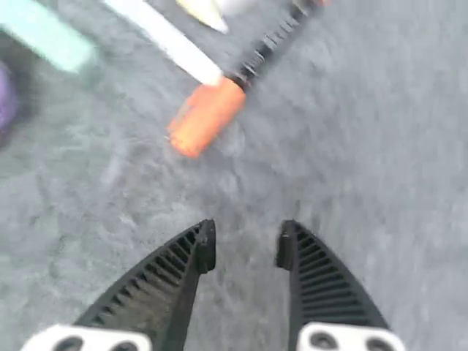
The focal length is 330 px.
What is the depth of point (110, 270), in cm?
13.8
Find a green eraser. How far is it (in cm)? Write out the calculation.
Pixel: (26, 20)
Edges: (33, 50), (57, 16)
Span in the image = sqrt((57 - 33)^2 + (50 - 16)^2) = 42 px
True span ≈ 1.7 cm
Depth = focal length * true span / span in the image = 330 * 1.7 / 42 = 13.4 cm
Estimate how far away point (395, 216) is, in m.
0.17
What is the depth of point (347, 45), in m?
0.19
